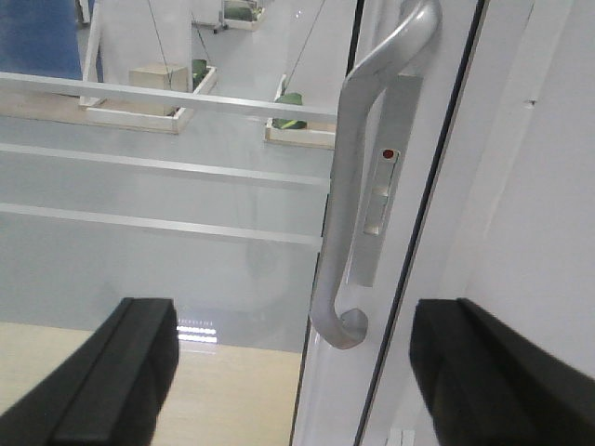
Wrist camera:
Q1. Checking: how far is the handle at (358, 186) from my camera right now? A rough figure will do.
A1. Approximately 0.36 metres.

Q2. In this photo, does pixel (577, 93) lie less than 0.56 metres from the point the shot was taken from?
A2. Yes.

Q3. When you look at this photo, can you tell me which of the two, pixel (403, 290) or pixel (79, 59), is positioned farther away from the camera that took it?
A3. Pixel (403, 290).

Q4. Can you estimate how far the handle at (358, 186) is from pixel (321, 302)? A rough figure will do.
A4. Approximately 0.11 metres.

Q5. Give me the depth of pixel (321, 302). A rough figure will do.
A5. Approximately 0.40 metres.

